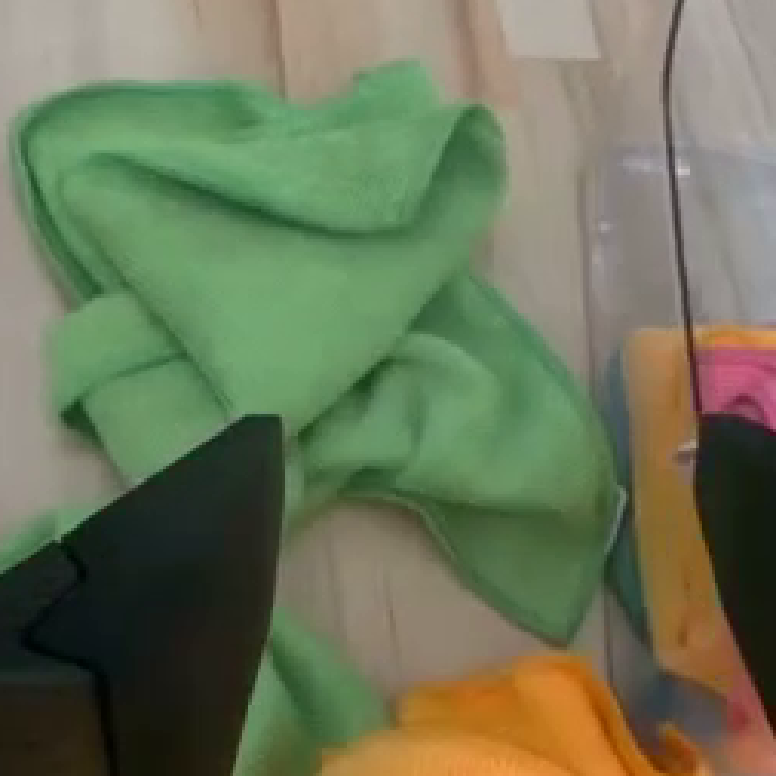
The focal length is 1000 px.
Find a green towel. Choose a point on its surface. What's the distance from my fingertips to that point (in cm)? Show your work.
Where the fingertips would meet: at (509, 452), depth ≈ 10.9 cm
Green towel: at (259, 228), depth ≈ 30.0 cm
Ahead = object depth - fingertip depth = 30.0 - 10.9 = 19.1 cm
Right of the fingertips ≈ -5.7 cm
Down from the fingertips ≈ -3.5 cm
Distance = √(ahead² + right² + down²) = √(19.1² + (-5.7)² + (-3.5)²) = 20.2 cm
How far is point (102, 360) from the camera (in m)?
0.282
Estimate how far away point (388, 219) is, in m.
0.301
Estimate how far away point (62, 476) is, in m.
0.291
